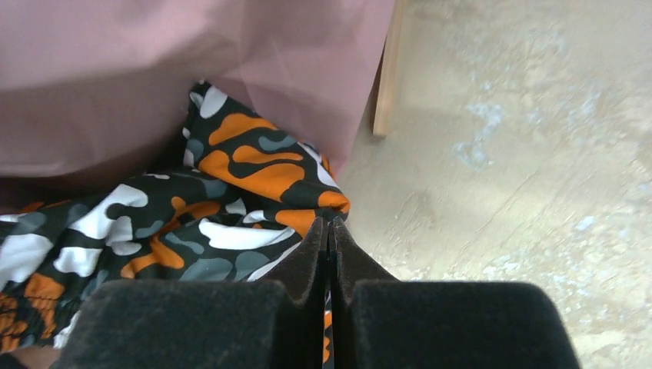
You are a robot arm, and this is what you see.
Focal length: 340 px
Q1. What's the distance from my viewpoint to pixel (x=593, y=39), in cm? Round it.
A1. 27 cm

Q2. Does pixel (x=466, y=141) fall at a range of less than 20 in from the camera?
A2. yes

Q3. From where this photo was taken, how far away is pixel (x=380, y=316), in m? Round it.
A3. 0.03 m

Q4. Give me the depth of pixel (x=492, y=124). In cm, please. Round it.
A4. 29 cm

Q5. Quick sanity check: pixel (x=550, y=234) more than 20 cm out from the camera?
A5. yes

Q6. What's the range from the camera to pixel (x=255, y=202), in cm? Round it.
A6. 18 cm

